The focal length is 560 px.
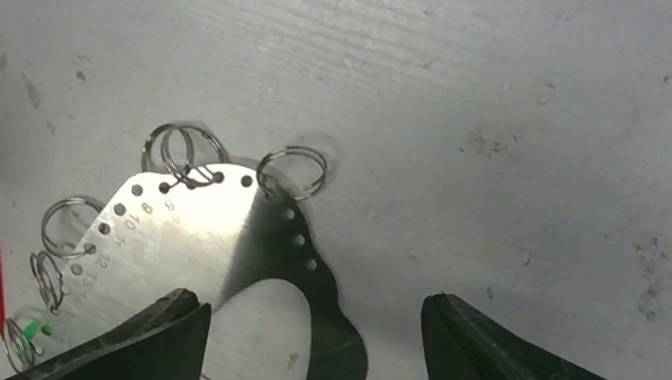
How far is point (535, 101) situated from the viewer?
0.179 metres

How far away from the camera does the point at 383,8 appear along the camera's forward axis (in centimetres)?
18.1

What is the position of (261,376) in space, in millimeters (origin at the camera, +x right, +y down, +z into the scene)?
(-28, 70, 207)

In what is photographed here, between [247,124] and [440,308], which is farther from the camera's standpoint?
[247,124]

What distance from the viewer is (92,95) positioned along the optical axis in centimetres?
19.9

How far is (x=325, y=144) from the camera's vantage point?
19.0cm

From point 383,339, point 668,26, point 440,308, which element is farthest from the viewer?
point 383,339

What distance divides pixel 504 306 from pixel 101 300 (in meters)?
0.149

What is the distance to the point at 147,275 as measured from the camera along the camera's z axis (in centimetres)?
20.6

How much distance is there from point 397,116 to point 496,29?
0.132ft

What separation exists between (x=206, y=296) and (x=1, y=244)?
0.277ft

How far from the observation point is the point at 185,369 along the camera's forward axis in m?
0.123

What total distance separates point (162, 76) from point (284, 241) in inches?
2.77

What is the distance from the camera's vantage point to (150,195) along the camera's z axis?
201mm

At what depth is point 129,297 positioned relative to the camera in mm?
209

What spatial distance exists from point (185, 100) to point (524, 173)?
0.380 feet

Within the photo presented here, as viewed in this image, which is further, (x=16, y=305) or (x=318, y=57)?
(x=16, y=305)

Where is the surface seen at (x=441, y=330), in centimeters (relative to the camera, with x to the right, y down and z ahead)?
(2.2, 3.0, 11.8)

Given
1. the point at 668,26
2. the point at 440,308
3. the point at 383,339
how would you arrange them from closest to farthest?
the point at 440,308
the point at 668,26
the point at 383,339

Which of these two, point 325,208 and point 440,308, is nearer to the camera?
point 440,308

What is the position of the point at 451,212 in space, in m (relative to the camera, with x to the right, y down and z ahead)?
(0.038, 0.008, 0.188)

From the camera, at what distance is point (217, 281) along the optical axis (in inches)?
7.99

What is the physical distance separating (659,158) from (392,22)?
0.094 meters
